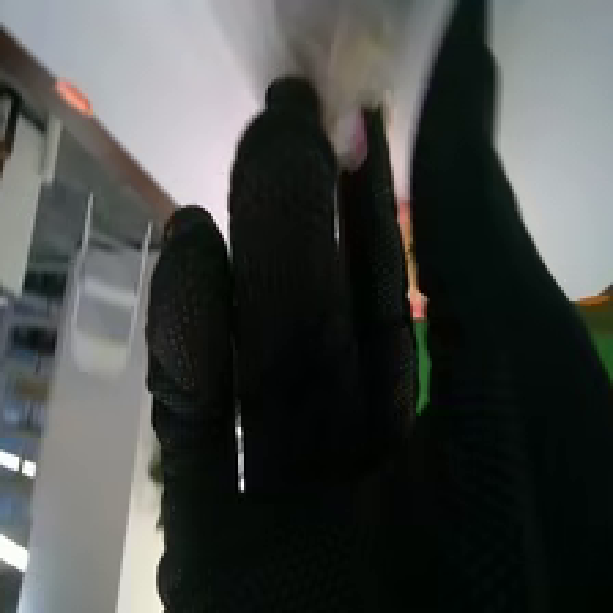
depth check: the spot at pixel [56, 578] beyond the spot at pixel [214, 80]?
a. Yes
b. No
a. Yes
When you look at this photo, can you tell me which of the two, the spot at pixel [28, 28] or the spot at pixel [143, 480], is positioned farther away from the camera that took it?
a. the spot at pixel [143, 480]
b. the spot at pixel [28, 28]
a. the spot at pixel [143, 480]
Is the spot at pixel [97, 406] in excess of 5.1 meters from the lens?
a. No
b. Yes
a. No
How much distance separates the camera from the spot at pixel [67, 354]?
a. 2.78 meters
b. 1.72 meters
a. 2.78 meters
